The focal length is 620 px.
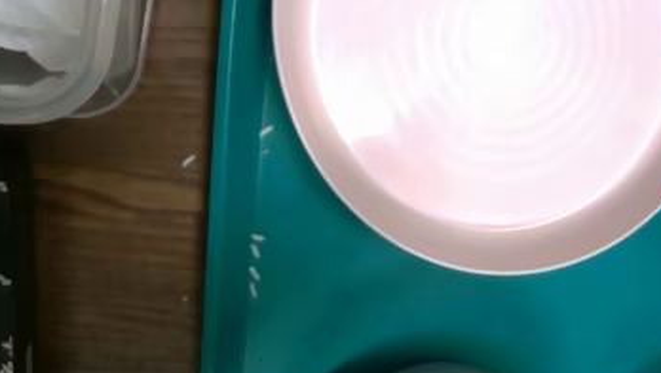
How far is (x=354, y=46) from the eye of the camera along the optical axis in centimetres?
24.0

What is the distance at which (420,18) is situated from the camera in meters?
0.242

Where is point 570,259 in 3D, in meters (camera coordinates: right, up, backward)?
(0.099, -0.030, -0.243)

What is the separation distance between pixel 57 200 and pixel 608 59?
0.224 m

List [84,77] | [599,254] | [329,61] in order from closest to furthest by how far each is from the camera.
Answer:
1. [84,77]
2. [329,61]
3. [599,254]

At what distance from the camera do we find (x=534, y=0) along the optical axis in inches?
9.68

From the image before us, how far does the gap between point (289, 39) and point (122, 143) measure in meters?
0.073

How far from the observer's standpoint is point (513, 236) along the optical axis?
25.2cm

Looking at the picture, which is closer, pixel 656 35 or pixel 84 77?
pixel 84 77

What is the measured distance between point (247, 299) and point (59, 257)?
71 mm

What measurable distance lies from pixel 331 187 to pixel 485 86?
0.077 m

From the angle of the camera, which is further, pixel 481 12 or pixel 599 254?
pixel 599 254

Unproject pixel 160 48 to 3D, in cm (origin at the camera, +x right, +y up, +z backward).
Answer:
(-6.0, 4.9, -23.8)

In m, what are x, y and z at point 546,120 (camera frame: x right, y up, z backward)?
(0.091, 0.028, -0.253)

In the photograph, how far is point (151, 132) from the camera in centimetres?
24.2

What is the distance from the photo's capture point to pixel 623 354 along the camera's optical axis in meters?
0.275

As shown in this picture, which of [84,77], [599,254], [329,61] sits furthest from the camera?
[599,254]

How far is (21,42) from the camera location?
0.211 meters

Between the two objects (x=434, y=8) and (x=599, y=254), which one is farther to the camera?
(x=599, y=254)

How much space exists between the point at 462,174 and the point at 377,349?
0.083 meters

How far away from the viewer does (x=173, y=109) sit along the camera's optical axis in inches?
9.52

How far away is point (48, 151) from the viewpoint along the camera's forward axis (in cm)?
24.0

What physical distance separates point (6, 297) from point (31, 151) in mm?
55
